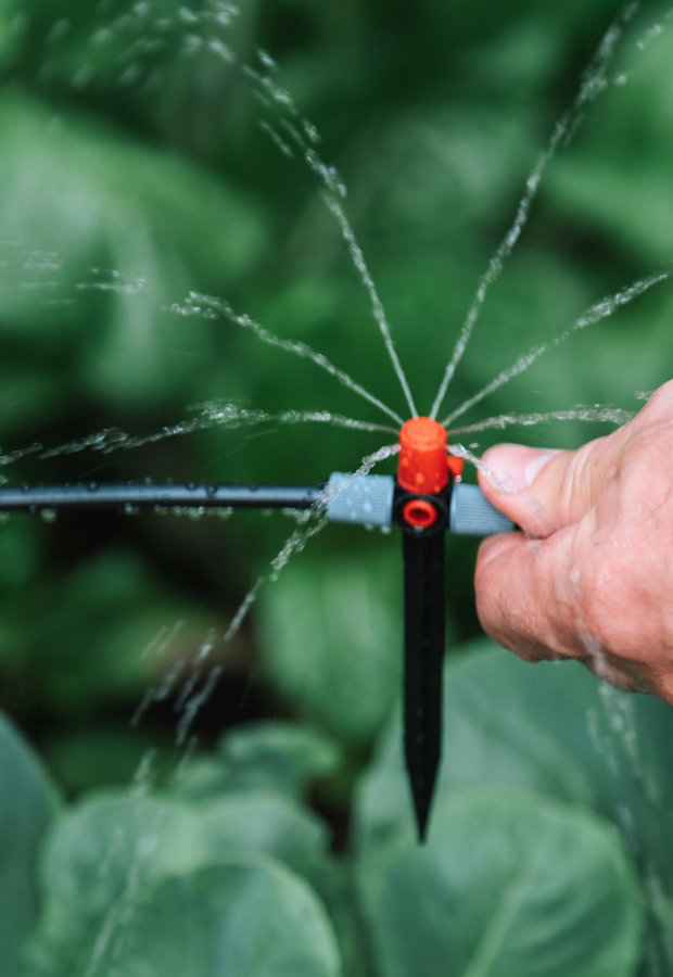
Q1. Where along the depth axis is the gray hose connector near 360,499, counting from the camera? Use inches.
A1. The depth is 15.5 inches.

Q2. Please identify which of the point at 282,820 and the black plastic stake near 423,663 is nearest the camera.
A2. Going with the black plastic stake near 423,663.

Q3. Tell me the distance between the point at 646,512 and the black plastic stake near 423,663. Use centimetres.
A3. About 9.2 centimetres apart.

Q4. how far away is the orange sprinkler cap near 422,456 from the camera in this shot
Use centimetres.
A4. The depth is 38.5 centimetres.

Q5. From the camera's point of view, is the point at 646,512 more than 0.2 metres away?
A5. yep

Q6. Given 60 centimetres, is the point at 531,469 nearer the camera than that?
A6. yep

